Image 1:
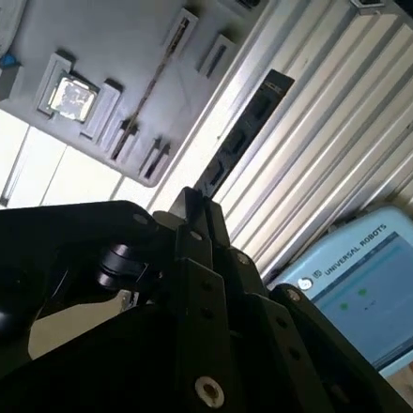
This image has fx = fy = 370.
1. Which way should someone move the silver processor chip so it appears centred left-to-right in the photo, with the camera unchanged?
right
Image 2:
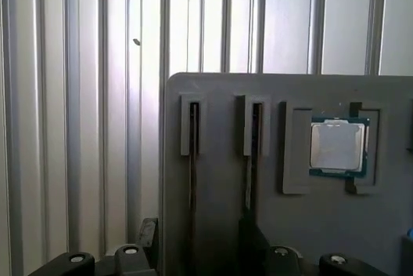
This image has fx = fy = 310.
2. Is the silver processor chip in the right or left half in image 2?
right
